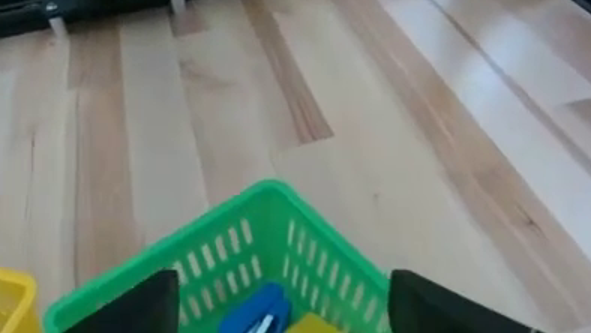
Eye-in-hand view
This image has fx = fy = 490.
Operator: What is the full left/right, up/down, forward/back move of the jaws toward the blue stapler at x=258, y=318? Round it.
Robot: 0 in left, 3 in down, 3 in forward
